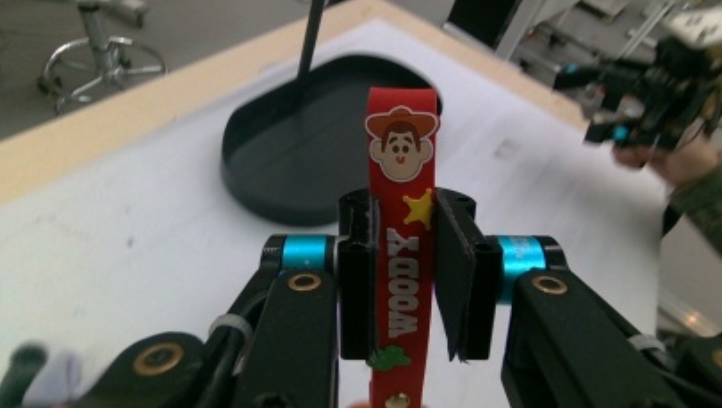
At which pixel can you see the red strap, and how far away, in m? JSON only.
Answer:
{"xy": [398, 230], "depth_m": 0.092}

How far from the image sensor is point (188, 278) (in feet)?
0.97

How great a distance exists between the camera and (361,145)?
0.43 meters

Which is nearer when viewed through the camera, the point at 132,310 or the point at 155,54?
the point at 132,310

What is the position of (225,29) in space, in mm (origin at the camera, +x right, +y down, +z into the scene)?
(-575, -743, 1642)

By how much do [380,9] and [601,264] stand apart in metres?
0.55

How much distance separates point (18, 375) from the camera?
0.679 ft

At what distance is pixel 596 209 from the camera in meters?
0.46

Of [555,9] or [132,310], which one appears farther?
[555,9]

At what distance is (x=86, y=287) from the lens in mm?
274

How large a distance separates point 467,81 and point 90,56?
128.5 cm

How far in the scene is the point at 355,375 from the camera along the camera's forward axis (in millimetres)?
279

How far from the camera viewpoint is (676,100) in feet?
1.22

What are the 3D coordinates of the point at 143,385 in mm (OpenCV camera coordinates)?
(-28, 24, 50)

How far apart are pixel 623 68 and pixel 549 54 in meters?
2.13

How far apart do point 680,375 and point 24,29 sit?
1.88 m

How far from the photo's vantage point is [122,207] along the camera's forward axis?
0.32 metres

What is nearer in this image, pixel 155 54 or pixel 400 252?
pixel 400 252
